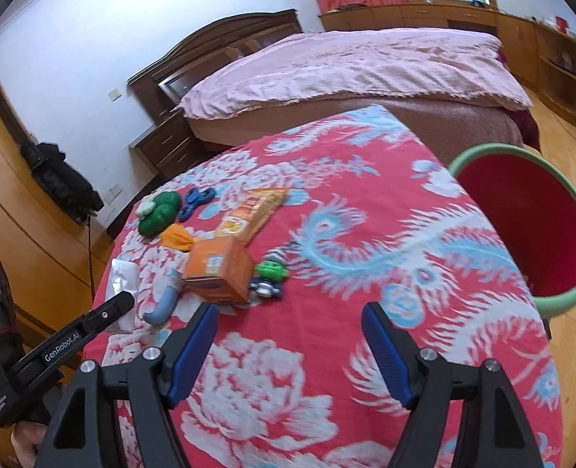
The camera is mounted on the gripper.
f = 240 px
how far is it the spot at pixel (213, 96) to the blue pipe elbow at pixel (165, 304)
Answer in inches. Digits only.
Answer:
58.4
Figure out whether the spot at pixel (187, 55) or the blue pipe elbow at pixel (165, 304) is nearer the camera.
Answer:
blue pipe elbow at pixel (165, 304)
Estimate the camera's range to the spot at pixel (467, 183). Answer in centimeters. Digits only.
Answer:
27.3
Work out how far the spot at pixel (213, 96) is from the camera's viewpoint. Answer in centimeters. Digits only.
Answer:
132.0
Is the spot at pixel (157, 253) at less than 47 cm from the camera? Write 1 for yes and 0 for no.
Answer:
1
